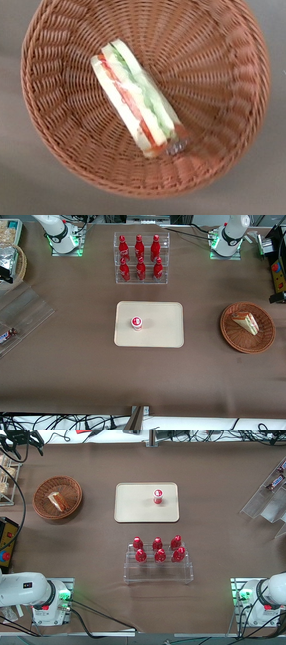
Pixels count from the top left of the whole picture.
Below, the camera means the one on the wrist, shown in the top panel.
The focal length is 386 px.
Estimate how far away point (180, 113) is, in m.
0.507
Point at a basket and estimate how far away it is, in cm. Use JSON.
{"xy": [220, 26], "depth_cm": 46.7}
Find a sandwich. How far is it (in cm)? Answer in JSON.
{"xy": [135, 99], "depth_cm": 42.0}
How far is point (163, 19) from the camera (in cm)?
47.2
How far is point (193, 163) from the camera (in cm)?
50.6
